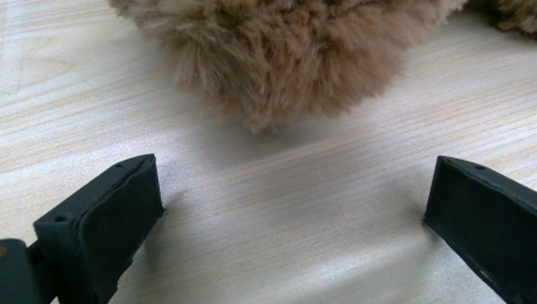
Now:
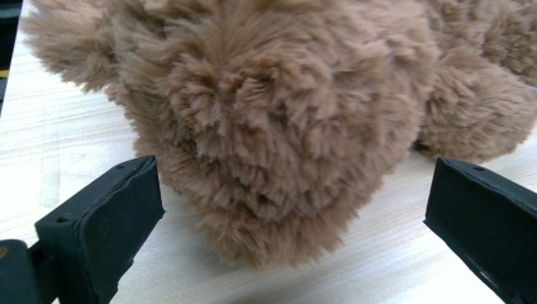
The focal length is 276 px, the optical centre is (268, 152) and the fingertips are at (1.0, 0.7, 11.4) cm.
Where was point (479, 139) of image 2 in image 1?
out of view
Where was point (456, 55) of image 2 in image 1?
out of view
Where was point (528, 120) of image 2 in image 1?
out of view
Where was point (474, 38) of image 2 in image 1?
out of view
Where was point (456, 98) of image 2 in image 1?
out of view
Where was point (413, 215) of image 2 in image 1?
[486, 103]
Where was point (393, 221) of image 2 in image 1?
[456, 109]
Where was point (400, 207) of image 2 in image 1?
[467, 92]
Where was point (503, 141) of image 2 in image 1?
out of view
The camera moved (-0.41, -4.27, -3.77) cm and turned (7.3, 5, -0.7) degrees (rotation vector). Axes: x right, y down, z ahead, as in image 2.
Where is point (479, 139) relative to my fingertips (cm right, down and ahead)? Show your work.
In image 1: out of view, so can't triangulate
Estimated depth ~ 16.1 cm
Right of the camera = (x - centre x) * depth / focal length = (479 - 268) * 16.1 / 276 = 12.3 cm
Down from the camera = (y - centre y) * depth / focal length = (139 - 152) * 16.1 / 276 = -0.8 cm
Offset = (right, down, depth) - fingertips = (12.3, -0.8, 16.1) - (1.0, 0.7, 11.4) = (11.3, -1.5, 4.7) cm
Would the fingertips close on that exact spot? no
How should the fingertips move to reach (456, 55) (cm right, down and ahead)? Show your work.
In image 1: out of view, so can't triangulate
Estimated depth ~ 15.6 cm
Right of the camera ~ 10.8 cm
Down from the camera ~ -5.6 cm
Offset = (right, down, depth) - fingertips = (10.8, -5.6, 15.6) - (1.0, 0.7, 11.4) = (9.8, -6.3, 4.2) cm
Would the fingertips close on that exact spot? no
